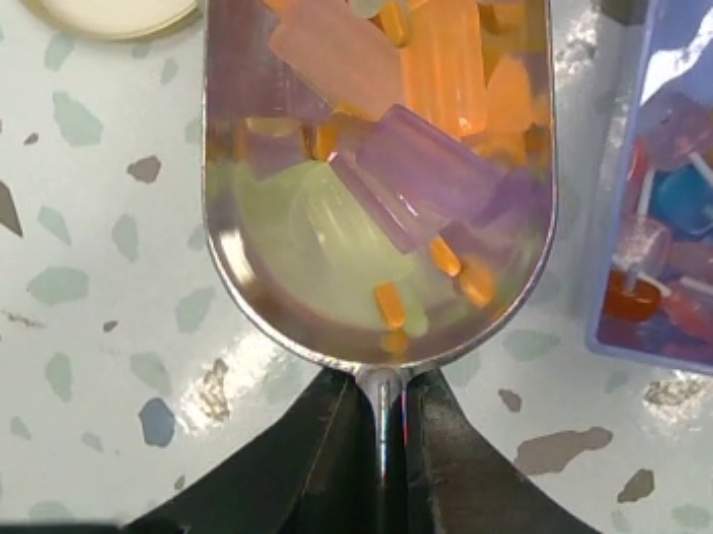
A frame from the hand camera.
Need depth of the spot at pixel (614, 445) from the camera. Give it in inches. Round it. 9 in
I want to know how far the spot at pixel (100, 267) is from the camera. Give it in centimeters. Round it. 26 cm
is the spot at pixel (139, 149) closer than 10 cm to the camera no
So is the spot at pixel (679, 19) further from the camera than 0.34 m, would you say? no
